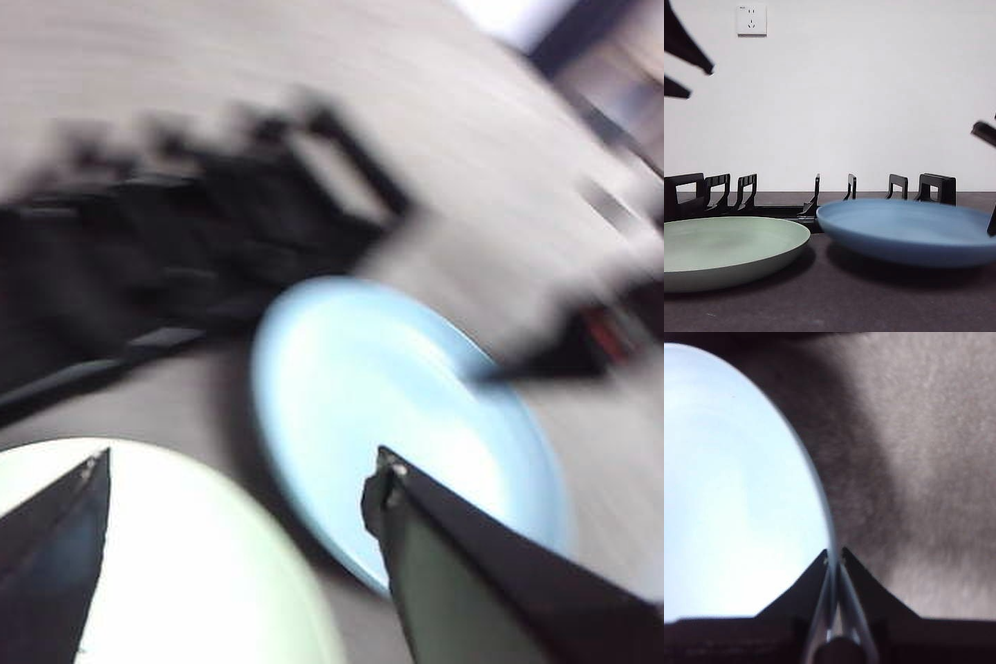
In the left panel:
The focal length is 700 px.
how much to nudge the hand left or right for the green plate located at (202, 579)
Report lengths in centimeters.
1.8cm left.
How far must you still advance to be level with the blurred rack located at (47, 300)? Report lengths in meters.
Close to 0.220m.
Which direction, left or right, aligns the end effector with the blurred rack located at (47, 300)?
I'm going with left.
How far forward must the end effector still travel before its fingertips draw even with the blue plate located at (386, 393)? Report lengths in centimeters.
It's 28.5cm.
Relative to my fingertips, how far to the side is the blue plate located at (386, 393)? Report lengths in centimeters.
9.0cm right or so.
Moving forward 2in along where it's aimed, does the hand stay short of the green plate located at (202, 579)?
yes
